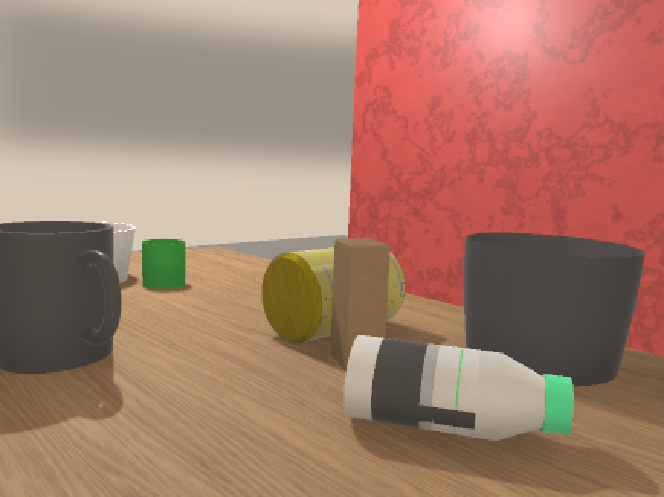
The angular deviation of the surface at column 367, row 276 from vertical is 0 degrees.
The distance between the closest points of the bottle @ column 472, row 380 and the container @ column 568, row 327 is 6.7 centimeters.
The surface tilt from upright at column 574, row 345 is 6 degrees.
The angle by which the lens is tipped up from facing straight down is 81 degrees.
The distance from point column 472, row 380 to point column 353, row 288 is 11.7 centimeters.
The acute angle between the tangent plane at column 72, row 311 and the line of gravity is 2 degrees.
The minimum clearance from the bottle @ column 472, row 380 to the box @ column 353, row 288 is 4.0 centimeters.
